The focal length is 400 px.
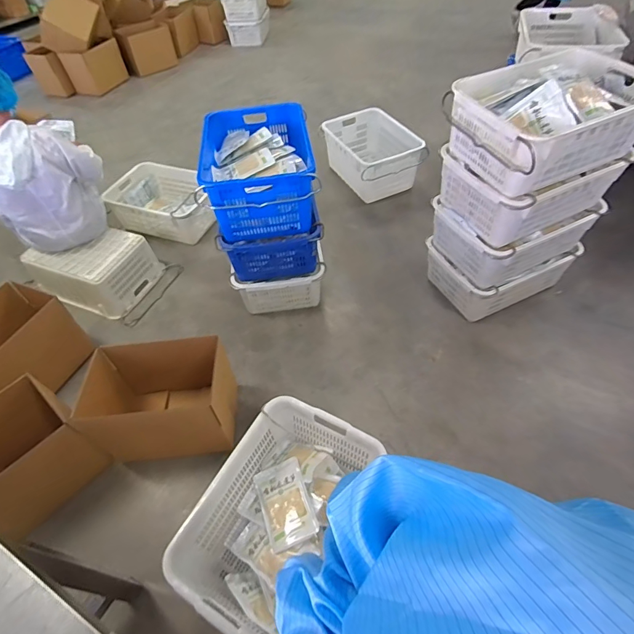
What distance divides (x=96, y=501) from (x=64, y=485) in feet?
0.44

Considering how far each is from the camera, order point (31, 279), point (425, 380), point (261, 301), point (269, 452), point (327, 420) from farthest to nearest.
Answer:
point (31, 279)
point (261, 301)
point (425, 380)
point (269, 452)
point (327, 420)

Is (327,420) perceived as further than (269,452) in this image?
No

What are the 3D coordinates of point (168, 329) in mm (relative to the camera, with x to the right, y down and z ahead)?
(-732, 62, 1967)

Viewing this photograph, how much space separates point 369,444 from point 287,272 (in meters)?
0.87

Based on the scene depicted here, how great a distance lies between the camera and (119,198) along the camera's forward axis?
2.53 m

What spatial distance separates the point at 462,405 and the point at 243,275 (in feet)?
3.65

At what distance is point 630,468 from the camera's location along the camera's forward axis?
1.45 metres

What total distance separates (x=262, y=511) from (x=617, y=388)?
1.52 meters

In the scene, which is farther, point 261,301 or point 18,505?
point 261,301

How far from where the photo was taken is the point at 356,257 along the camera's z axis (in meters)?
2.23

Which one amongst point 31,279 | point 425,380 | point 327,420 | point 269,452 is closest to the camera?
point 327,420

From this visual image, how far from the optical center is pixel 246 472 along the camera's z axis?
1.40 metres

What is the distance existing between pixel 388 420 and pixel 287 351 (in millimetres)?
559

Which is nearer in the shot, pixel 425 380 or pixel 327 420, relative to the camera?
pixel 327 420

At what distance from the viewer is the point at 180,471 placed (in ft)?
5.04

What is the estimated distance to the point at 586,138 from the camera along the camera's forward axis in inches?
50.56

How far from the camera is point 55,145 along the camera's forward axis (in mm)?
1770

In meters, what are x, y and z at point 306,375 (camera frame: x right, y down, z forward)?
(-0.049, 0.265, 1.810)

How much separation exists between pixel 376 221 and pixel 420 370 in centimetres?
105.7

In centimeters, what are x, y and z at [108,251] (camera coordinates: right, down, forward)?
(-109.3, -34.4, 208.7)

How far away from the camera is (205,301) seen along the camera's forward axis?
2134 mm

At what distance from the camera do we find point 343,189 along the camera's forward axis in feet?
8.81
